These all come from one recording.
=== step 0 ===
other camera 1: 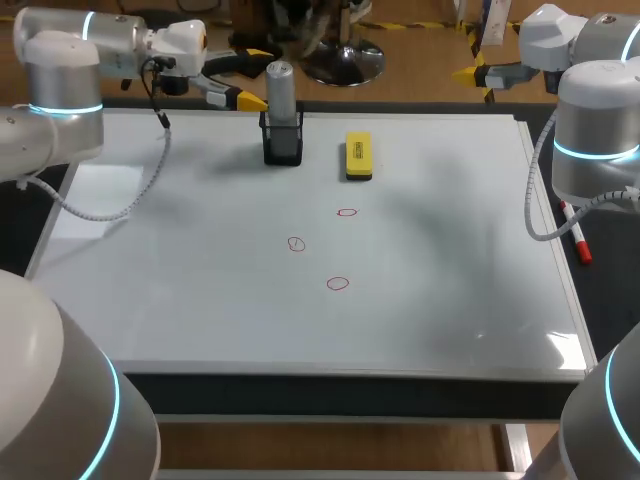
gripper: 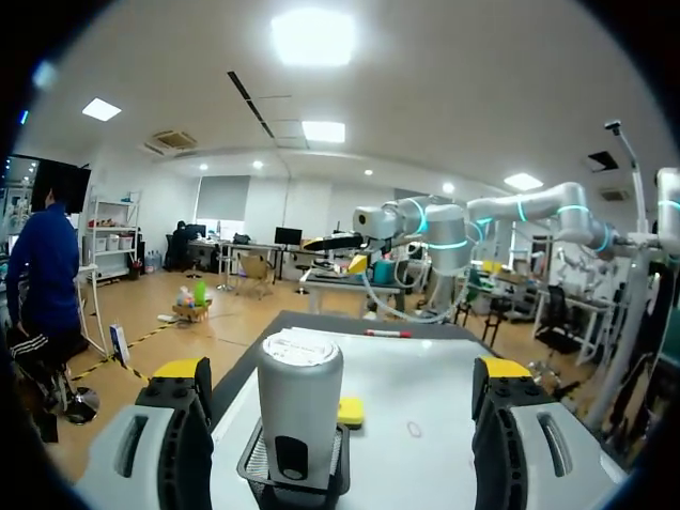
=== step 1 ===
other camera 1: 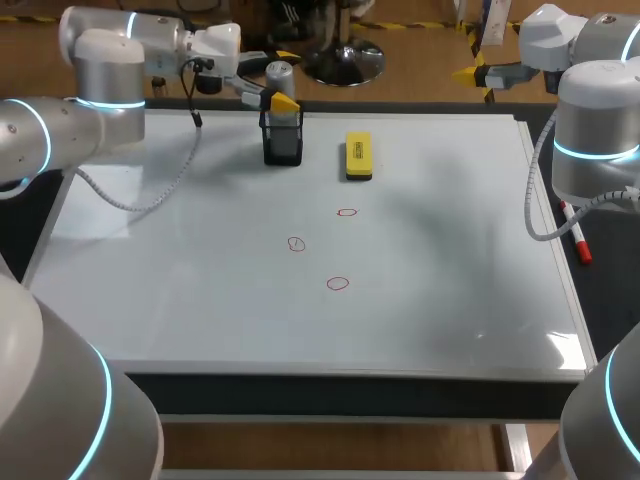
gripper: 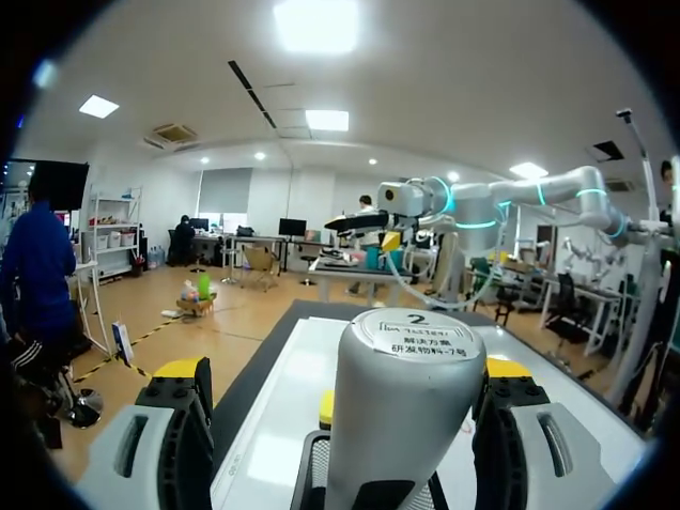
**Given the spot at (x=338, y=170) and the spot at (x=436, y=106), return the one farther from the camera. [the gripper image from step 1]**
the spot at (x=338, y=170)

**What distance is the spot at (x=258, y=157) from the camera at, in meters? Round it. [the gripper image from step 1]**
approx. 4.3 m

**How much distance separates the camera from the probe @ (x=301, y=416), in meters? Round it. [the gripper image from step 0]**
approx. 0.1 m

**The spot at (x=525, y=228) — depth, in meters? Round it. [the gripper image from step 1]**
approx. 4.0 m

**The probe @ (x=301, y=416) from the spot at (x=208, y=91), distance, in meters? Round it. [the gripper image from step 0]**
approx. 3.0 m

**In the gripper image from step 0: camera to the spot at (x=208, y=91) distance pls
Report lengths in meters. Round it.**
approx. 1.8 m

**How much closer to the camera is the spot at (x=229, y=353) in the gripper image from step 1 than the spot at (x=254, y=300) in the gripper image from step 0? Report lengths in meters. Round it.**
1.8 m

